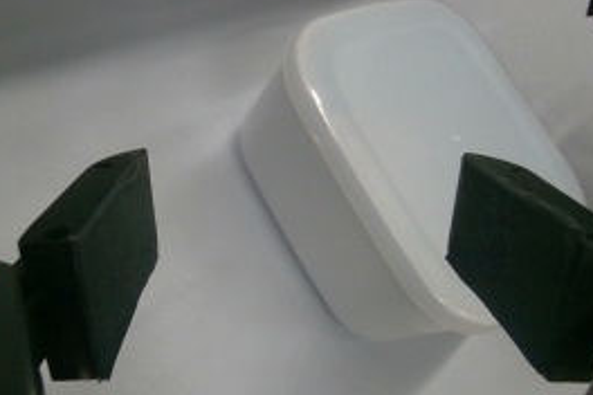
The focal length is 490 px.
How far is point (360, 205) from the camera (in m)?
0.16
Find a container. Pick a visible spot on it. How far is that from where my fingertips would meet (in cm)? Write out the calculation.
Where the fingertips would meet: pixel (315, 206), depth ≈ 11.2 cm
Container: pixel (403, 131), depth ≈ 17.1 cm
Forward = object depth − fingertip depth = 17.1 − 11.2 = 5.9 cm
Right of the fingertips ≈ 3.6 cm
Down from the fingertips ≈ -2.5 cm
Distance = √(forward² + right² + down²) = √(5.9² + 3.6² + (-2.5)²) = 7.3 cm
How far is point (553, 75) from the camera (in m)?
0.38
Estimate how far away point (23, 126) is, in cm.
17.8
